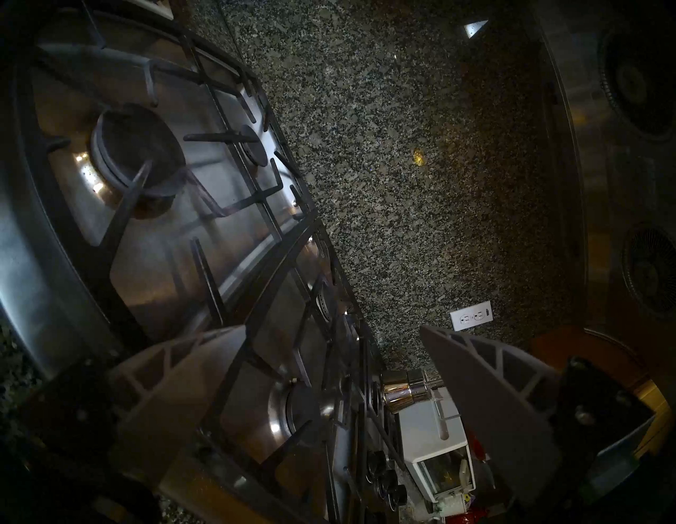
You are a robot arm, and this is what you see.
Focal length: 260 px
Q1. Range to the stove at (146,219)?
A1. That's 15.0 cm.

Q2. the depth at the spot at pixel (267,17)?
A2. It's roughly 45.7 cm from the lens.

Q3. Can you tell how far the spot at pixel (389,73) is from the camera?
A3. 48.6 cm or so.

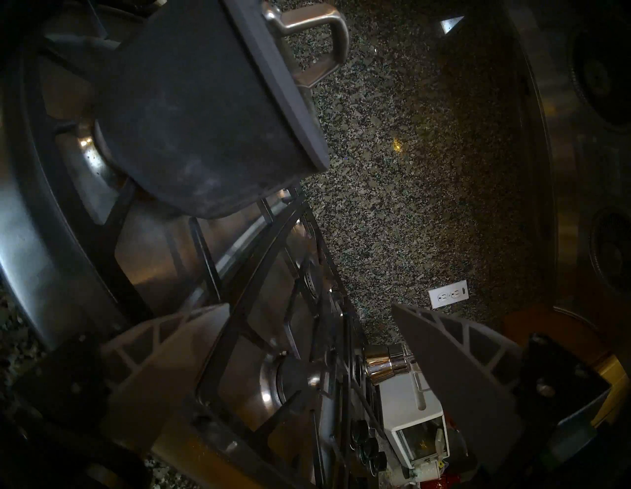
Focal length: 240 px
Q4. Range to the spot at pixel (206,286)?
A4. That's 17.7 cm.

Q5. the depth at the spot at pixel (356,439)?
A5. It's roughly 37.4 cm from the lens.

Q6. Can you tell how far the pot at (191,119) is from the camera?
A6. 11.8 cm or so.

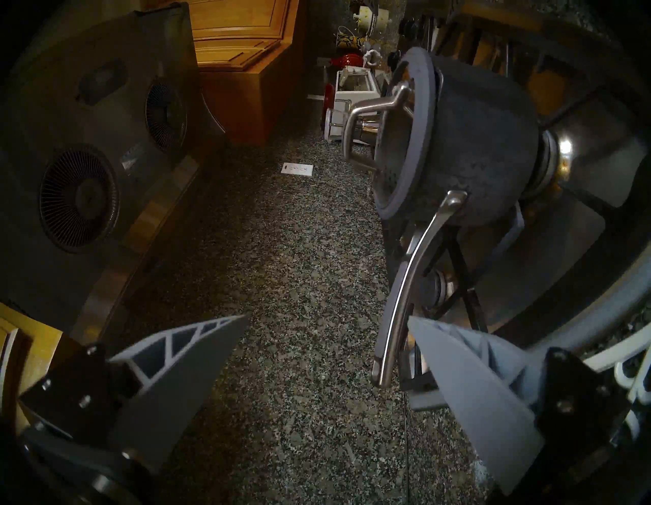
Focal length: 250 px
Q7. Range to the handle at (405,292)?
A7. That's 20.3 cm.

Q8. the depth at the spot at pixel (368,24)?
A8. It's roughly 141.5 cm from the lens.

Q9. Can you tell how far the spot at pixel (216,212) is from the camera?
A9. 72.7 cm or so.

